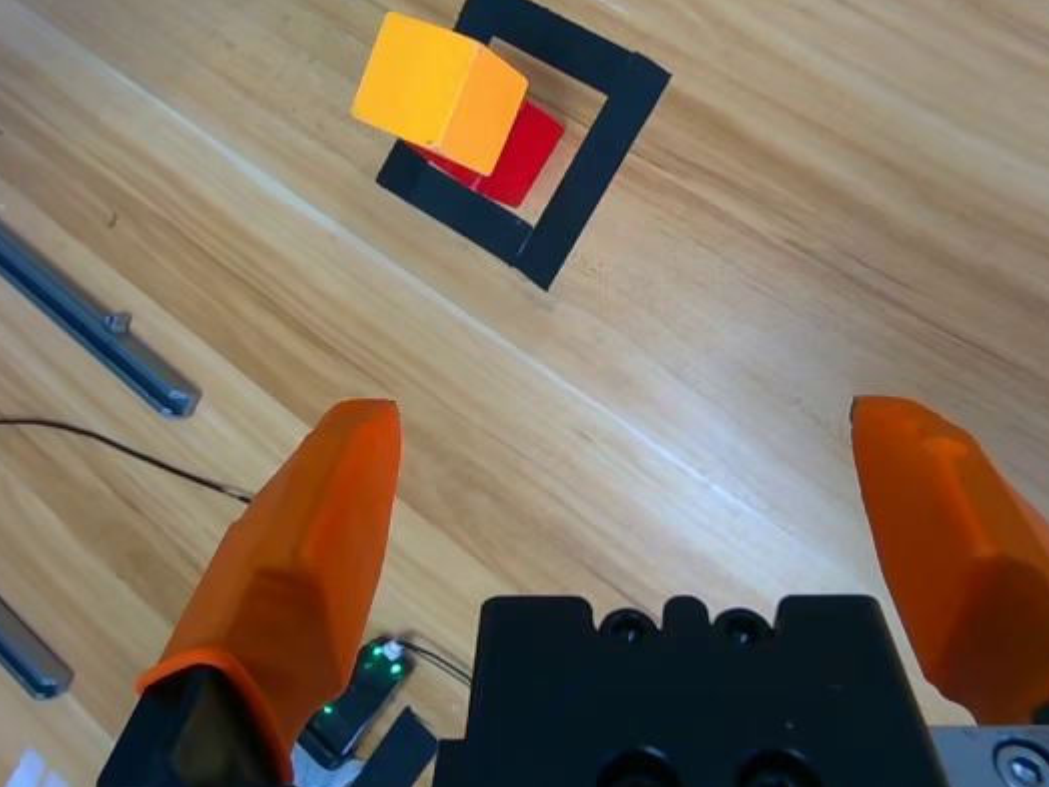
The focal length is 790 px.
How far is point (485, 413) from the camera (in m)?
0.349
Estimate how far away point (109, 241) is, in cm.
42.2
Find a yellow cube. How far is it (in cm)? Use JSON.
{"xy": [433, 89], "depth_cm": 26.1}
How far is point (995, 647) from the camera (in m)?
0.102
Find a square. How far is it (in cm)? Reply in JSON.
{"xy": [625, 75], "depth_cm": 32.3}
